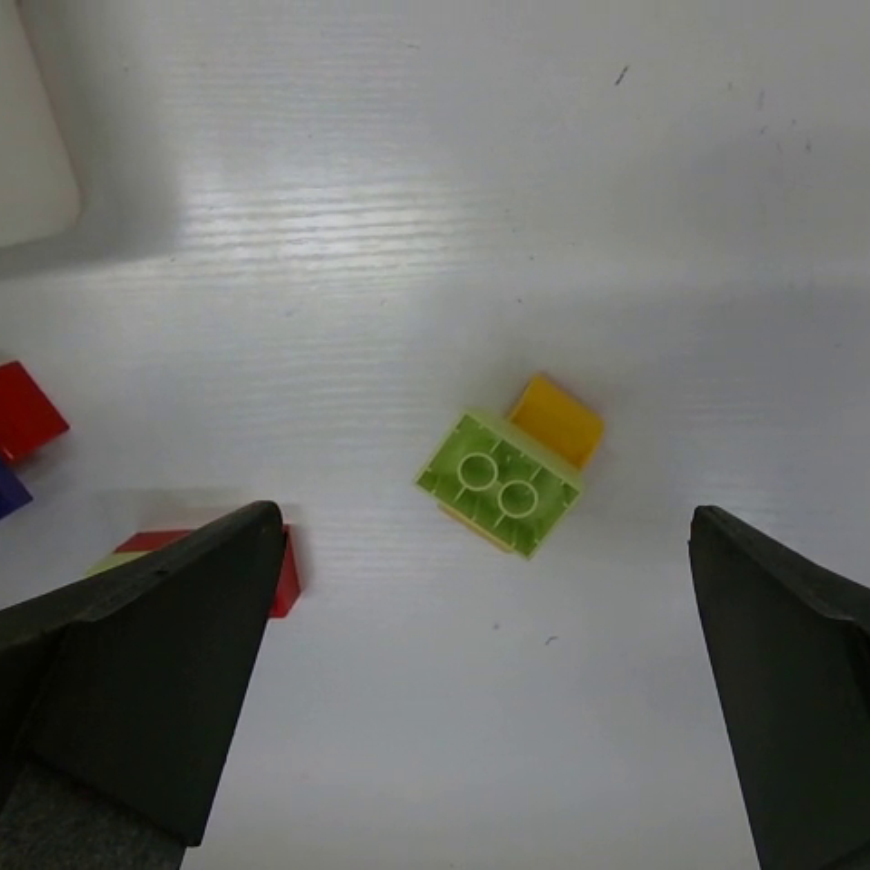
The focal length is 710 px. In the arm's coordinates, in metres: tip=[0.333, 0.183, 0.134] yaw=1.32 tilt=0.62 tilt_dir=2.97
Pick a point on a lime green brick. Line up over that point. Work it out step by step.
Lime green brick: pixel (492, 475)
Spot straight below the gripper: (510, 422)
Error right in the picture ≈ -0.006 m
Error up in the picture ≈ -0.017 m
Picture right, in the arm's axes = (cos(yaw), sin(yaw)) = (cos(1.32), sin(1.32)) = (0.248, 0.969)
Picture up, in the arm's axes = (-sin(yaw), cos(yaw)) = (-0.969, 0.248)
Move = error right * picture right + error up * picture up = -0.006 * (0.248, 0.969) + (-0.017) * (-0.969, 0.248) = (0.015, -0.010) m
New position = tip + move = (0.333, 0.183) + (0.015, -0.010) = (0.348, 0.173) m
Distance to move = sqrt(0.015^2 + (-0.010)^2) = 0.018 m
Already lined up (within 0.02 m)? 0.018 < 0.02, so yes
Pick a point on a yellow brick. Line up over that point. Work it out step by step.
Yellow brick: pixel (550, 415)
Spot straight below the gripper: (510, 422)
Error right in the picture ≈ 0.013 m
Error up in the picture ≈ -0.001 m
Picture right, in the arm's axes = (cos(yaw), sin(yaw)) = (cos(1.32), sin(1.32)) = (0.248, 0.969)
Picture up, in the arm's axes = (-sin(yaw), cos(yaw)) = (-0.969, 0.248)
Move = error right * picture right + error up * picture up = 0.013 * (0.248, 0.969) + (-0.001) * (-0.969, 0.248) = (0.004, 0.012) m
New position = tip + move = (0.333, 0.183) + (0.004, 0.012) = (0.337, 0.195) m
Distance to move = sqrt(0.004^2 + 0.012^2) = 0.013 m
Already lined up (within 0.02 m)? 0.013 < 0.02, so yes
